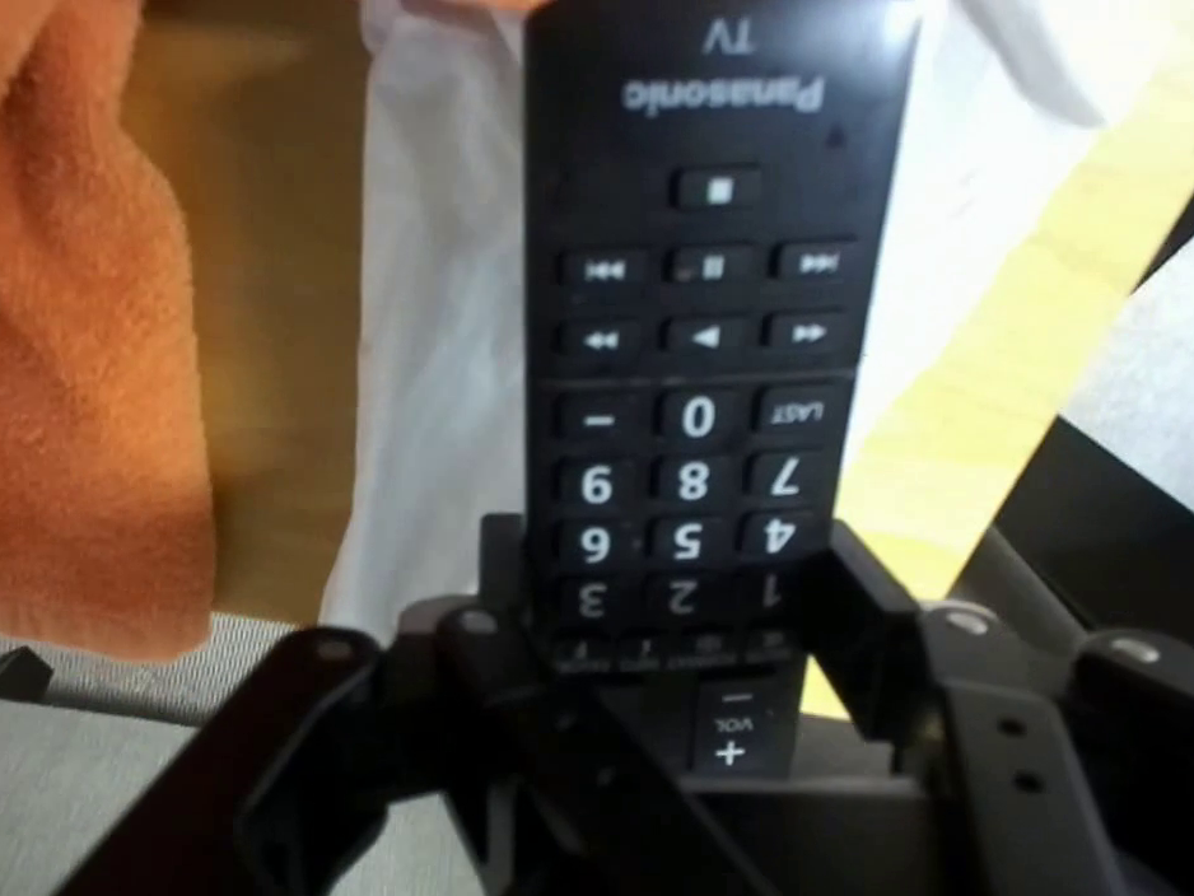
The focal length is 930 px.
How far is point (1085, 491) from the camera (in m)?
0.719
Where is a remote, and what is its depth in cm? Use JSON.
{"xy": [717, 106], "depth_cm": 11.7}
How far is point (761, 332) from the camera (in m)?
0.131
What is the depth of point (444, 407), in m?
0.193
